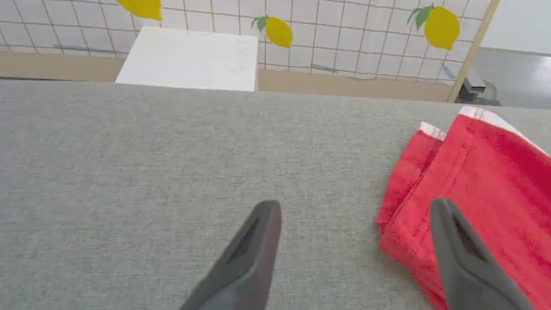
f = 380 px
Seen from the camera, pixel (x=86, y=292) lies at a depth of 7 in.
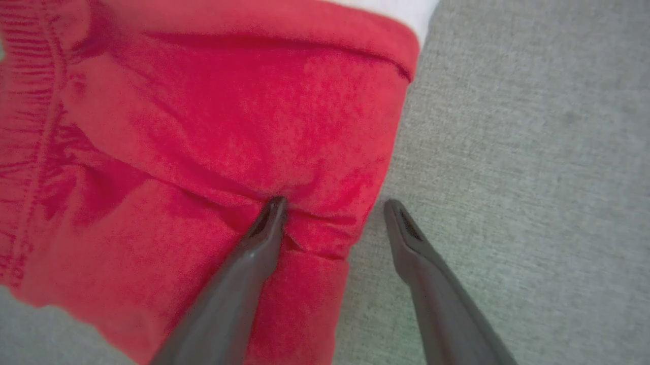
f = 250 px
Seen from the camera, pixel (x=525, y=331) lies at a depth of 4 in.
